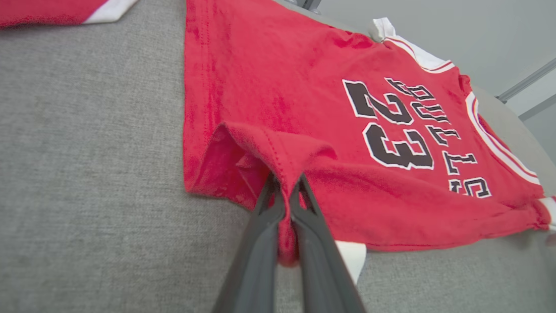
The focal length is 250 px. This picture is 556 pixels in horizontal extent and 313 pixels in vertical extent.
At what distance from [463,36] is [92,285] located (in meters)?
1.038

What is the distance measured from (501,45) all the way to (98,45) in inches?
44.73

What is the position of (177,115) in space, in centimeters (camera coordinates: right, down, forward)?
(-6.0, -2.4, 15.3)

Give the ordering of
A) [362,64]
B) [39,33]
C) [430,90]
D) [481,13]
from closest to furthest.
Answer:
[39,33] → [362,64] → [430,90] → [481,13]

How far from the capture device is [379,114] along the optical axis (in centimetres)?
23.6

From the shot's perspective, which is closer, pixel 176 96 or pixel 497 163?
pixel 176 96

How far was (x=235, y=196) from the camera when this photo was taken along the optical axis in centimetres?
13.7

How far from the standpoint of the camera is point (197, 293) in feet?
0.372

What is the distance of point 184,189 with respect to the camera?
13.2 cm

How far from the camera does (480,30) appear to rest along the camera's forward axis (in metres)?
0.736

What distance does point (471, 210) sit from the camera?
19.9cm

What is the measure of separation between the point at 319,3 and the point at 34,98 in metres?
0.690

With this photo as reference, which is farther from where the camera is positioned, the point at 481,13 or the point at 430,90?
the point at 481,13

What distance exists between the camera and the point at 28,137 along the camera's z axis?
0.116 m

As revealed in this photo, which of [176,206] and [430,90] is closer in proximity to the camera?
[176,206]

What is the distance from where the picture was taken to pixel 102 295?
0.101 m

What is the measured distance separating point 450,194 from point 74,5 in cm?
29.7

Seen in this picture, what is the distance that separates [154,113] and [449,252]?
0.242 metres

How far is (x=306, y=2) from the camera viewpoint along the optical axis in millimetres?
655

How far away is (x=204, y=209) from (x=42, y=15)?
0.146 m

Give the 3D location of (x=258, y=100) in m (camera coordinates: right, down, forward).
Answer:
(-0.014, -0.039, 0.176)

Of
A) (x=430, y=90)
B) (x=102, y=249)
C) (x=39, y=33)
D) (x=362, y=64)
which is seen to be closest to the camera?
(x=102, y=249)

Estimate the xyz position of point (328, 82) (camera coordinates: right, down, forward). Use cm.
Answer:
(4.8, -6.9, 23.0)
